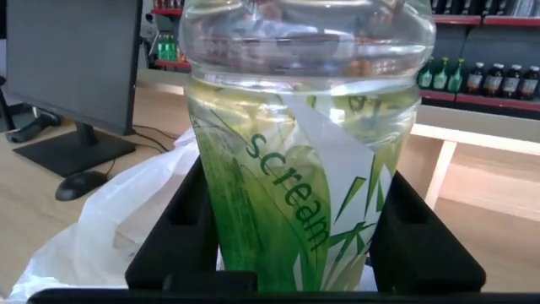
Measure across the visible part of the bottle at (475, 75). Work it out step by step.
Real size ≈ 19.0 cm
Edges: (472, 93), (479, 61)
Size in the image = √((479 − 472)² + (93 − 61)²) = 33 px
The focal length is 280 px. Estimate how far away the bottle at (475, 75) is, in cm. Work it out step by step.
Depth = focal length × real size / size in the image = 280 × 19.0 / 33 = 161.2 cm
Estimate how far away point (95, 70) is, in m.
0.483
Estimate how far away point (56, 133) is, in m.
0.741
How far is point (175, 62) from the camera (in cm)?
225.5
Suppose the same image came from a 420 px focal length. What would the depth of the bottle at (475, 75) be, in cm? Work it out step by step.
Depth = focal length × real size / size in the image = 420 × 19.0 / 33 = 241.8 cm
